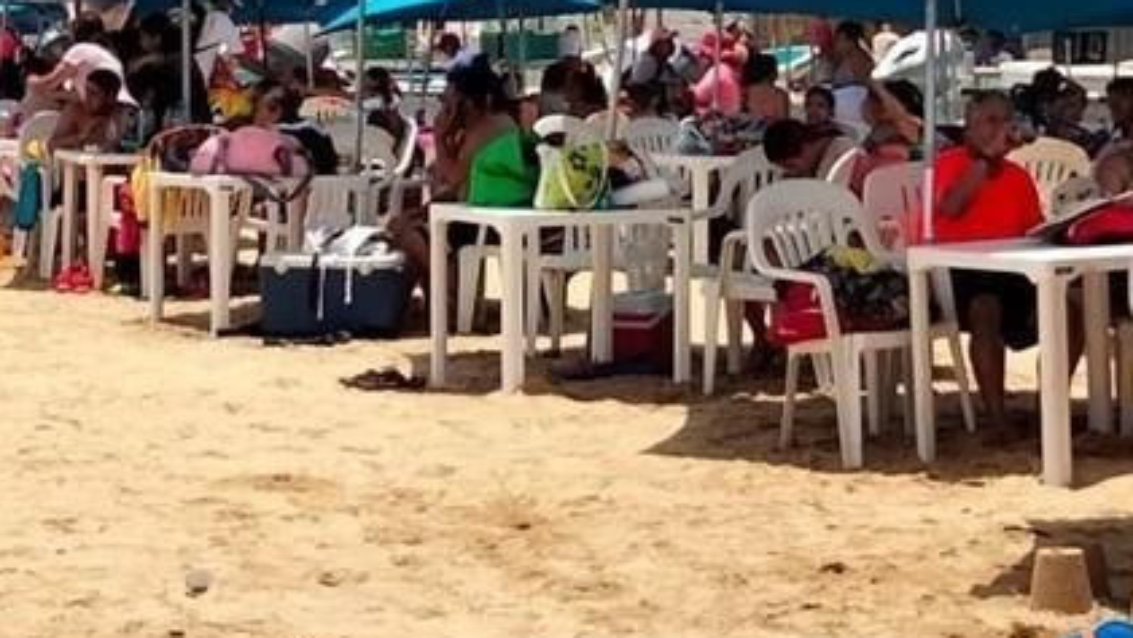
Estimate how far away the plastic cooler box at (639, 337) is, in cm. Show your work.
Edge pixels: (642, 290), (642, 374)
True span ≈ 33.6 cm
Span in pixels = 374 − 290 = 84 px
Focal length ≈ 2640 px
Distance from the camera = focal length × true span / span in pixels = 2640 × 33.6 / 84 = 1056.0 cm
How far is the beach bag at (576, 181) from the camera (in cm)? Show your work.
Edge pixels: (538, 178), (609, 178)
True span ≈ 28.0 cm
Span in pixels = 609 − 538 = 71 px
Distance from the camera = focal length × true span / span in pixels = 2640 × 28.0 / 71 = 1041.1 cm
